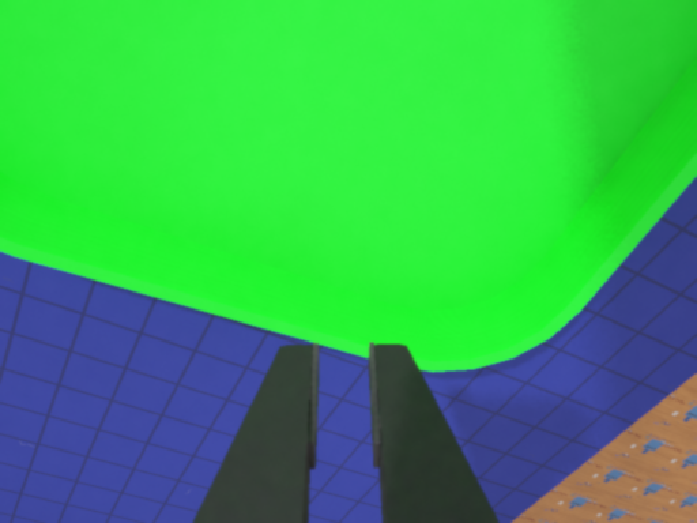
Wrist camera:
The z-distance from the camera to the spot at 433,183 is 8.9 inches.
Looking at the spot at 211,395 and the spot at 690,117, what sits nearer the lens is the spot at 690,117.
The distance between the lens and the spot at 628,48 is 7.7 inches.
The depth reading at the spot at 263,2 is 7.3 inches.
